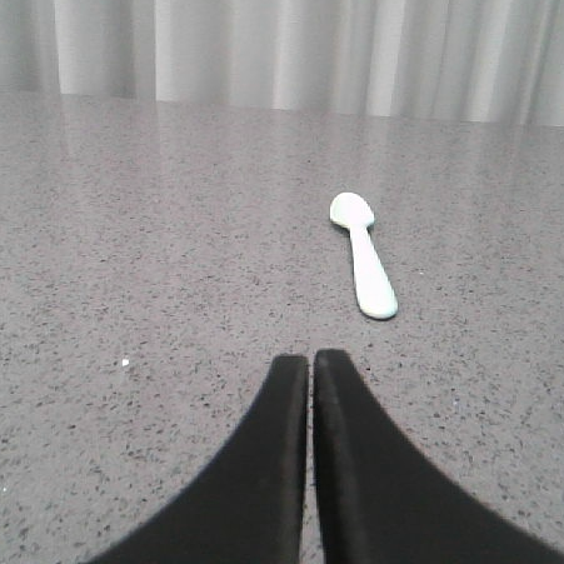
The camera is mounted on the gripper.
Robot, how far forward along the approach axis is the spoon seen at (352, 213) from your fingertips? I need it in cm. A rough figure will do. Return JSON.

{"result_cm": 33}

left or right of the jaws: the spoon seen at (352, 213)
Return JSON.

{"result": "right"}

